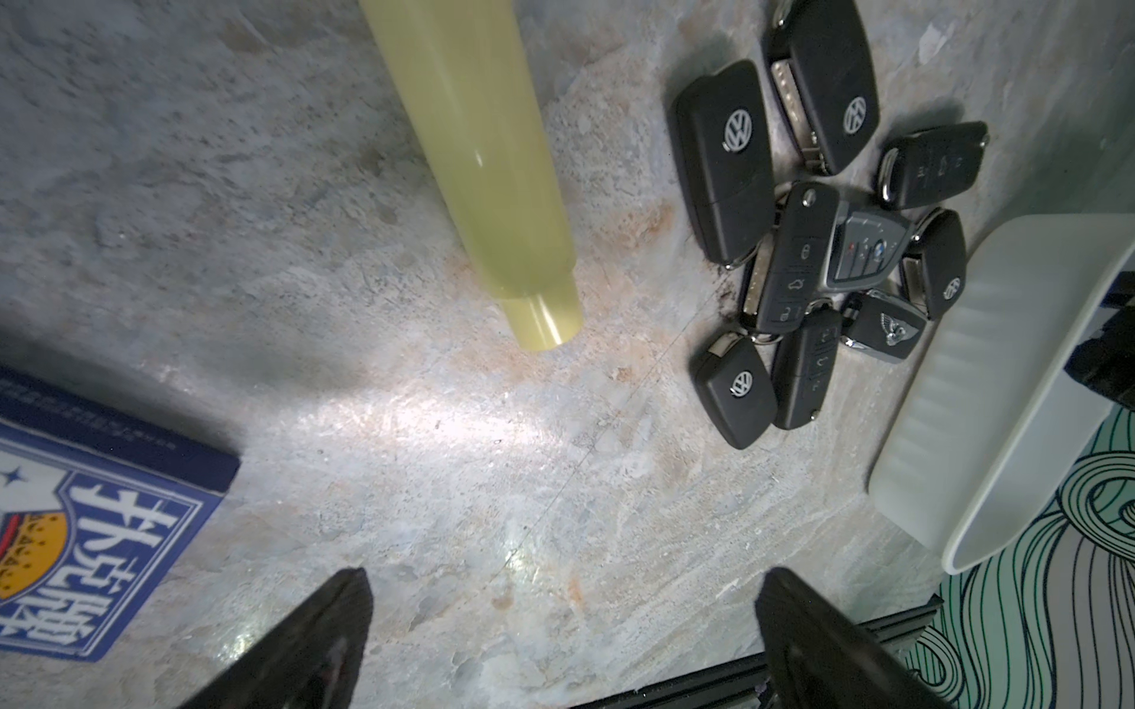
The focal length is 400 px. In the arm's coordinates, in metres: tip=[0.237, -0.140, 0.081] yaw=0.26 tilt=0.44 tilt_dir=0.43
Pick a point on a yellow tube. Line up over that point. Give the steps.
Yellow tube: pixel (451, 48)
Where the gripper would land: (482, 427)
Offset right in the picture ≈ -0.006 m
Offset up in the picture ≈ 0.108 m
Picture right, in the arm's axes = (cos(yaw), sin(yaw)) = (cos(0.26), sin(0.26)) = (0.966, 0.257)
Picture up, in the arm's axes = (-sin(yaw), cos(yaw)) = (-0.257, 0.966)
Move = offset right × picture right + offset up × picture up = -0.006 × (0.966, 0.257) + 0.108 × (-0.257, 0.966) = (-0.034, 0.103) m
Target = tip + move = (0.237, -0.140) + (-0.034, 0.103) = (0.203, -0.037) m
Distance to move = √((-0.034)² + 0.103²) = 0.108 m
Lined up before moving (within 0.02 m)? 0.108 ≥ 0.02, so no
